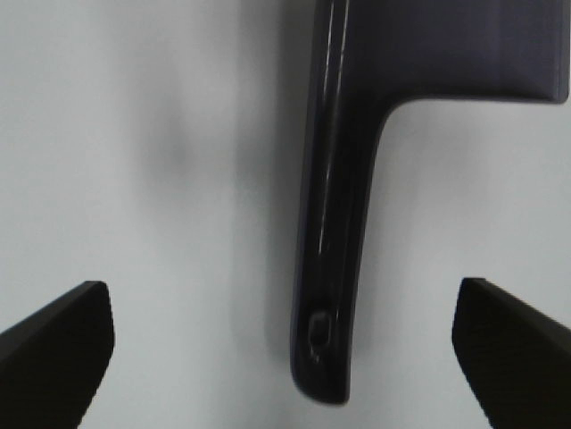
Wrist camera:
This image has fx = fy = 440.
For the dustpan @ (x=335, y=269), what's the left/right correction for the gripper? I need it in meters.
Seen from the wrist camera, the dustpan @ (x=335, y=269) is offset from the fingertips by 0.027m to the right.
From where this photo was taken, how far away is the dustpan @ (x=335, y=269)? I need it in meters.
The dustpan @ (x=335, y=269) sits 0.222m from the camera.
